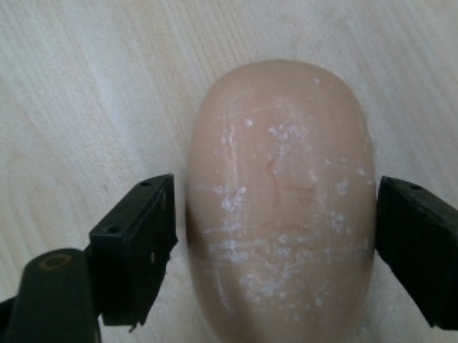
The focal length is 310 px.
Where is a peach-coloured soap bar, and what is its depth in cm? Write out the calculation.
Position in the image: (281, 200)
Opposite edges: (186, 201), (375, 201)
Size in the image = 375 - 186 = 189 px
Actual size ≈ 4.8 cm
Depth = focal length · actual size / size in the image = 310 · 4.8 / 189 = 7.9 cm
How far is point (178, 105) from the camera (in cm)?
11.2
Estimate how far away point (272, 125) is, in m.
0.09
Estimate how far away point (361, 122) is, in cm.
7.9
